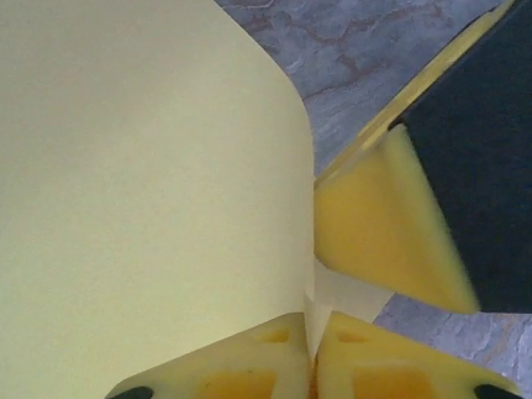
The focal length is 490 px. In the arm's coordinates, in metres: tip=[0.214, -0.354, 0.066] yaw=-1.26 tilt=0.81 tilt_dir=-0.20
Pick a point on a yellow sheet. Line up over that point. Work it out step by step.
Yellow sheet: at (75, 143)
Where the gripper would land: (234, 318)
Offset right in the image ≈ -0.044 m
Offset up in the image ≈ 0.045 m
Image right, in the arm's axes = (cos(yaw), sin(yaw)) = (cos(-1.26), sin(-1.26)) = (0.306, -0.952)
Image up, in the arm's axes = (-sin(yaw), cos(yaw)) = (0.952, 0.306)
Move = offset right × image right + offset up × image up = -0.044 × (0.306, -0.952) + 0.045 × (0.952, 0.306) = (0.029, 0.056) m
Target = tip + move = (0.214, -0.354) + (0.029, 0.056) = (0.243, -0.298) m
Length of the move = √(0.029² + 0.056²) = 0.063 m
Lined up to begin with (within 0.02 m)? 0.063 ≥ 0.02, so no
